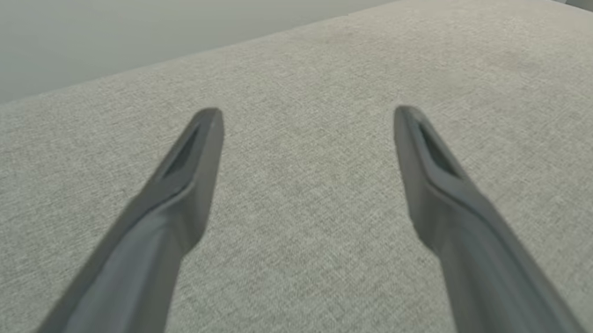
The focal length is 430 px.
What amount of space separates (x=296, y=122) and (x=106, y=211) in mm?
109

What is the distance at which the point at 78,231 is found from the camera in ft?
0.543

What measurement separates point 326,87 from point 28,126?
17.1 centimetres

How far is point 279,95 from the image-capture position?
26.3 centimetres

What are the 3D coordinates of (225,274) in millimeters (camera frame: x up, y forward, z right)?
(-38, 160, -25)

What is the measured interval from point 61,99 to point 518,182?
252mm

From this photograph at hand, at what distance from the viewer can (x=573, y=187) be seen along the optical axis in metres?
0.226

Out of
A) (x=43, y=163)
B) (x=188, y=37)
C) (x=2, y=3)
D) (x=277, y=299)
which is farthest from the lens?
(x=188, y=37)

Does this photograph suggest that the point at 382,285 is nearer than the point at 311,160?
Yes

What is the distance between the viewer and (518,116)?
0.916 ft

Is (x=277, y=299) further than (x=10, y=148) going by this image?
No

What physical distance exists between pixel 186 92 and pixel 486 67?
0.783 feet

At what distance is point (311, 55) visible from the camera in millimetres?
316

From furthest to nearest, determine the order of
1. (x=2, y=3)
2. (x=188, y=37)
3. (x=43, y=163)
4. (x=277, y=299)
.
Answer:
(x=188, y=37)
(x=2, y=3)
(x=43, y=163)
(x=277, y=299)

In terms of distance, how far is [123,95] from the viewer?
24.6 centimetres

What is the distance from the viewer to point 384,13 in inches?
16.59

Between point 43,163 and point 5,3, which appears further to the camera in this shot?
point 5,3

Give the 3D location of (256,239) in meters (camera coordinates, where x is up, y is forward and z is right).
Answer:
(-0.028, 0.173, -0.015)

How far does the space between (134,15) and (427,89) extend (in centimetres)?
33.8

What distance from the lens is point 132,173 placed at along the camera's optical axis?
19.3cm

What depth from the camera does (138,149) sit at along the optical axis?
0.207 metres

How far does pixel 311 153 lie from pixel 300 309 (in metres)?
0.085

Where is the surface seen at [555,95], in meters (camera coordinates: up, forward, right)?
(0.052, 0.311, 0.191)
